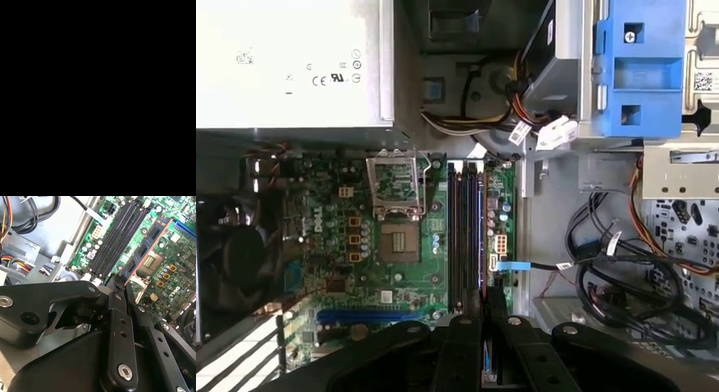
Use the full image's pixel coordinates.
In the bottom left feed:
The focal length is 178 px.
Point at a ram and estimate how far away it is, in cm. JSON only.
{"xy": [146, 243], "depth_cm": 15.2}
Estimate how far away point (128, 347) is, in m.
0.076
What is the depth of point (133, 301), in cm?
13.1
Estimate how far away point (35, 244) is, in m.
0.260
